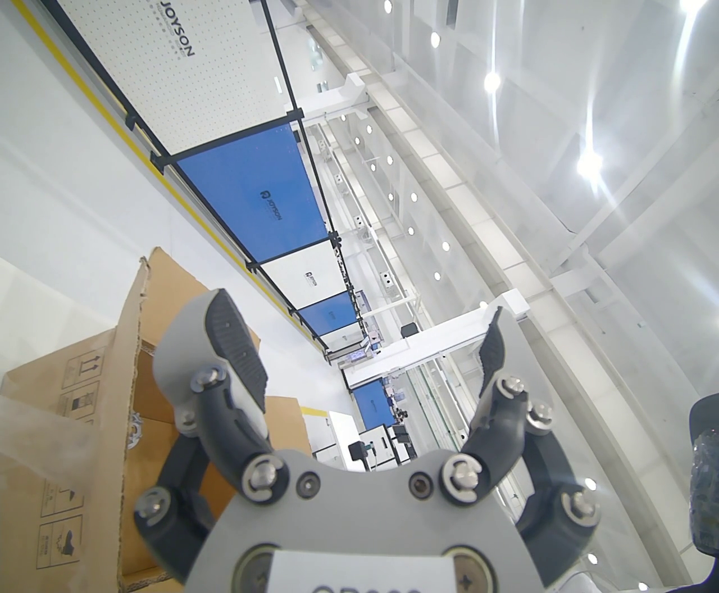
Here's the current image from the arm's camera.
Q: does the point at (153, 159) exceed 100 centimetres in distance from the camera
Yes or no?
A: yes
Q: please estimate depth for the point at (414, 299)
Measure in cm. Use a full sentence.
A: In camera coordinates, the point at (414, 299) has a depth of 766.7 centimetres.
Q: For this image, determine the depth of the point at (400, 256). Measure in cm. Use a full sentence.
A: The z-distance from the camera to the point at (400, 256) is 793.5 centimetres.
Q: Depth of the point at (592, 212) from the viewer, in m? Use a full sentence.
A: The point at (592, 212) appears at a camera distance of 4.083 metres.
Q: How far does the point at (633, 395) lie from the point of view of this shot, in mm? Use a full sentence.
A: The camera sees the point at (633, 395) at a depth of 4285 millimetres.
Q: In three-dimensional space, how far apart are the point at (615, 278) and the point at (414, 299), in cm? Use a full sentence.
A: Taking depth into account, the point at (615, 278) and the point at (414, 299) are 442.1 centimetres apart.
